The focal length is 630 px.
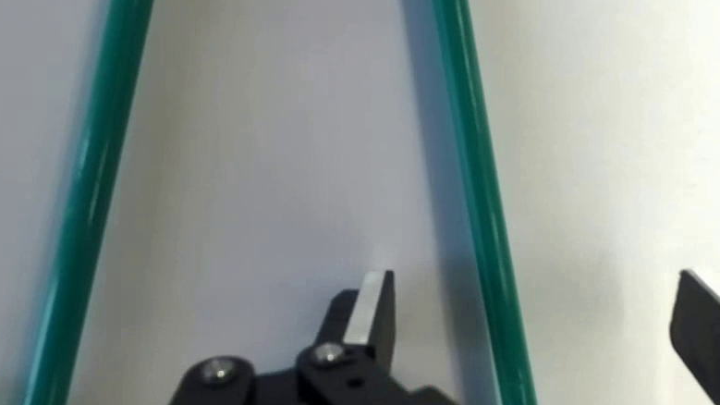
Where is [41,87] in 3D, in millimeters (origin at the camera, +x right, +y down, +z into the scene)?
(-72, -26, 152)

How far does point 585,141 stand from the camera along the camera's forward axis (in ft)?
0.540

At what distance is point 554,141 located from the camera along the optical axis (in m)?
0.164

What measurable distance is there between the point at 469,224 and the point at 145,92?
83 millimetres

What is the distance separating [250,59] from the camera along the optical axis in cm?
15.6

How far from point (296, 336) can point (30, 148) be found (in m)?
0.075

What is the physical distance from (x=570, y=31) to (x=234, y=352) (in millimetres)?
119

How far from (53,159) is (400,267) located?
8.5cm

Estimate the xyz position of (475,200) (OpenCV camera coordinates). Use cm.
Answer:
(2.9, -0.1, 15.4)

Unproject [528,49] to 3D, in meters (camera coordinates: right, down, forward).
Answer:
(0.044, -0.040, 0.163)

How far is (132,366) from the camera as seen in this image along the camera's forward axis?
152mm

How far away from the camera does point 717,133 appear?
6.64 inches

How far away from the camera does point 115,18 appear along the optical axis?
0.148 metres

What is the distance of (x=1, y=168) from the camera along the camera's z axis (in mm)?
151

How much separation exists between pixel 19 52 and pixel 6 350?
68 millimetres

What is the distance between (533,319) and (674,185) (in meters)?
0.054

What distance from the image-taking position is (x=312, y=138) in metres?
0.157

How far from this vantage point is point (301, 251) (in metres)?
0.156
